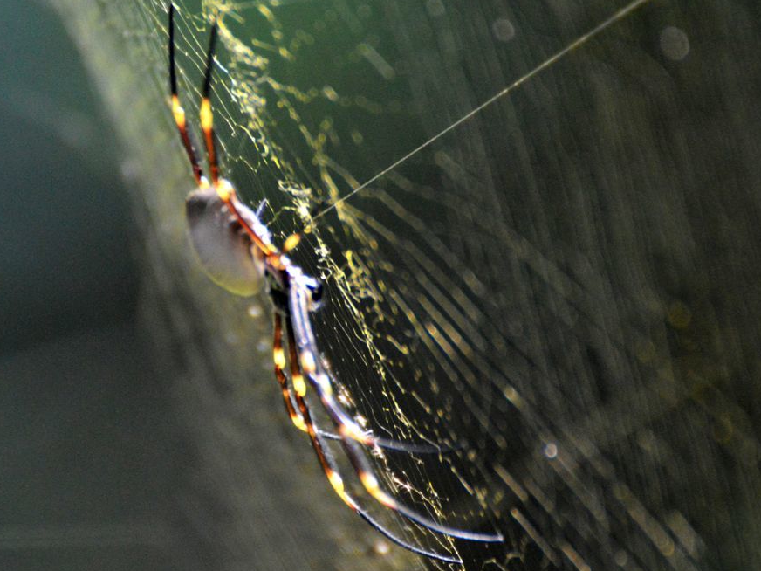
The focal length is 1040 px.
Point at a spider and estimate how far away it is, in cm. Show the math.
Pixel: (293, 308)
Edges: (168, 9), (419, 554)
Apparent size = sqrt((419 - 168)**2 + (554 - 9)**2) = 600 px
Actual size ~ 7.5 cm
Depth = focal length * actual size / apparent size = 1040 * 7.5 / 600 = 13.0 cm
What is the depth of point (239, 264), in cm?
12.8
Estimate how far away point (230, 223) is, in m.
0.128
